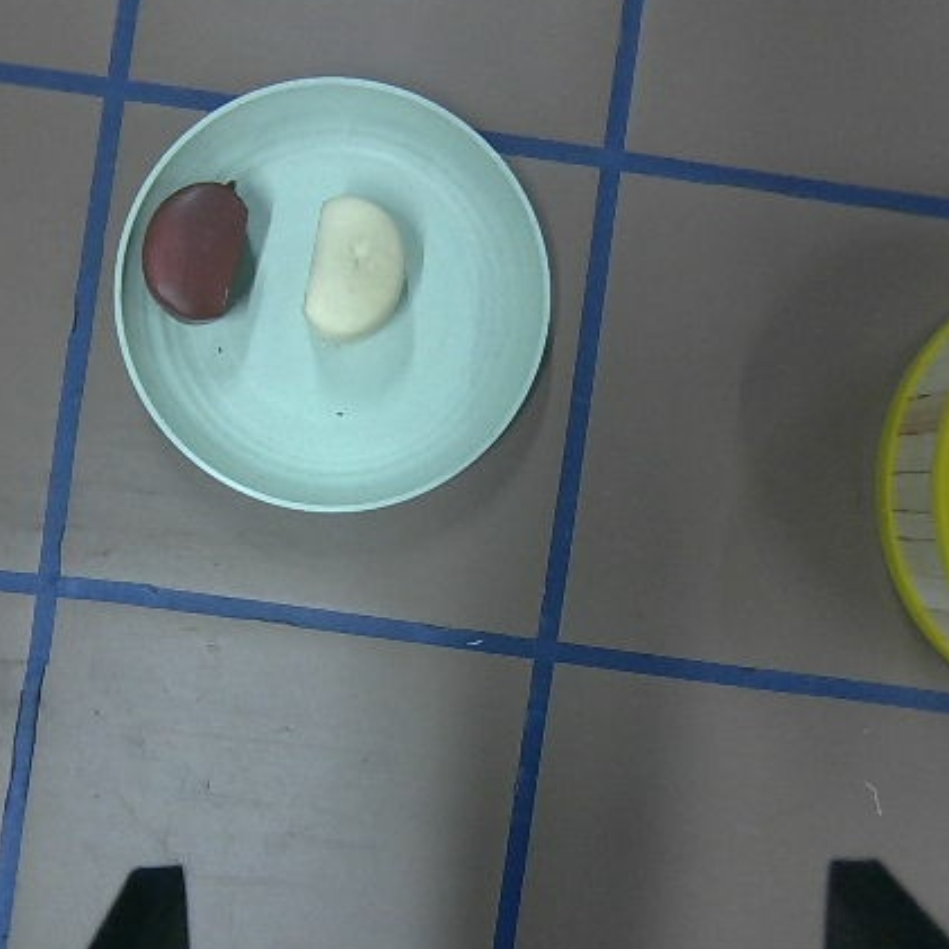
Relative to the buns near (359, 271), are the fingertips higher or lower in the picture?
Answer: Lower
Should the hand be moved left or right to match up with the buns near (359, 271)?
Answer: Left
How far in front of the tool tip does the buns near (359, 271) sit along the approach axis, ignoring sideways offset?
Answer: 12.6 inches
